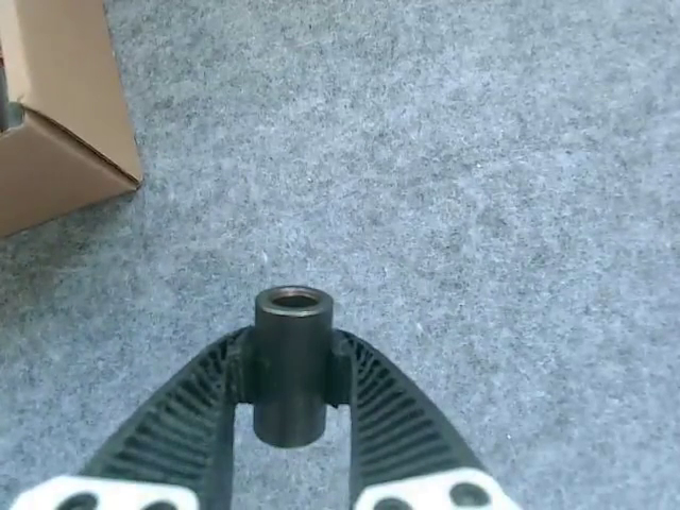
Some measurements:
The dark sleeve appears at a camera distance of 11cm.
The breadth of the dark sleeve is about 2cm.
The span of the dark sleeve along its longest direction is 4cm.
